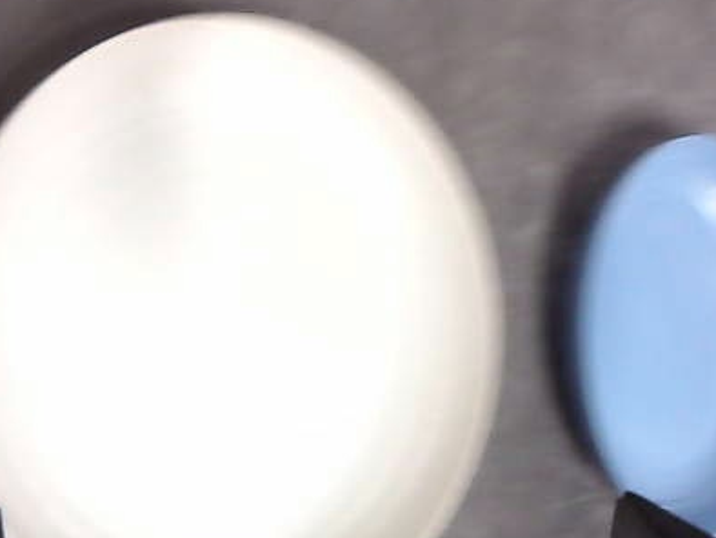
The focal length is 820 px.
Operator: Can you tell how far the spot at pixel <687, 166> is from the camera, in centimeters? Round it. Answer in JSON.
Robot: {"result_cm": 42}
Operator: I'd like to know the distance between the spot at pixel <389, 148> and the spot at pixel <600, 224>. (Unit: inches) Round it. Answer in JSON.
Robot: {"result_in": 5}
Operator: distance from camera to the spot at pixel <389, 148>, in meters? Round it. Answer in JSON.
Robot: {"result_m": 0.31}
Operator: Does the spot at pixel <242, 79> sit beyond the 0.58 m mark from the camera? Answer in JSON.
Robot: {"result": false}
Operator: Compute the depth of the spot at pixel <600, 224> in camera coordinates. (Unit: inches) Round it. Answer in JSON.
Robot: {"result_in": 15}
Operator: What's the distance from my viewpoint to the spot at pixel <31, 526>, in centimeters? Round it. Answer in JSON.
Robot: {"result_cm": 22}
